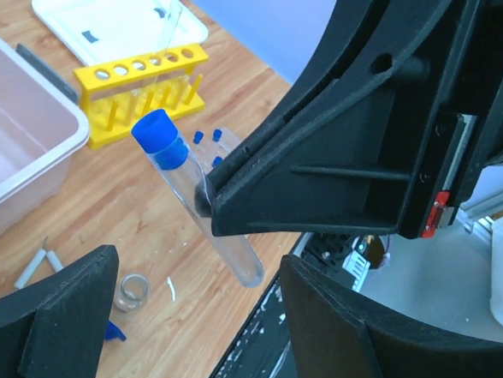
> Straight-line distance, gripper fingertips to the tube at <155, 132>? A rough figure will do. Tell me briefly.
From the fingertips, the distance to the tube at <155, 132> comes to 56 millimetres.
